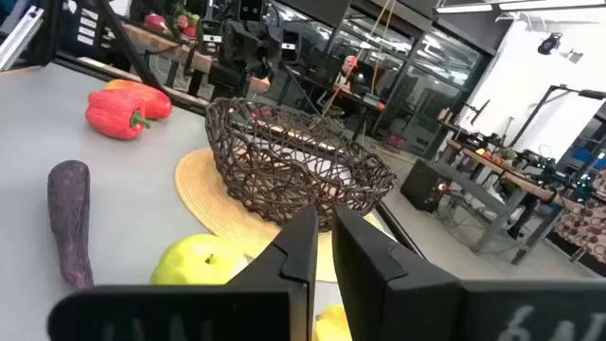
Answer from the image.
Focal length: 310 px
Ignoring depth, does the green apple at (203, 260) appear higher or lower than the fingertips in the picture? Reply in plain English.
In the picture, the green apple at (203, 260) appears lower than the fingertips.

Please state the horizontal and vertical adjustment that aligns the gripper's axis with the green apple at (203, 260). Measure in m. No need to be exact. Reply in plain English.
You'd go 0.09 meters left and 0.10 meters down.

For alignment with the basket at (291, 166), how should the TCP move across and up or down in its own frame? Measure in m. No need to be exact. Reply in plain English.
The gripper should go 0.02 meters left and 0.07 meters down.

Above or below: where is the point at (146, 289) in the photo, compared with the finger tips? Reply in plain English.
In the photo, the point at (146, 289) is below the finger tips.

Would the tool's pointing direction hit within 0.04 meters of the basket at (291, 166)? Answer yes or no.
no

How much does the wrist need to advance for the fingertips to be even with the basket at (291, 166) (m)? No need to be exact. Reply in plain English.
0.25 meters more.

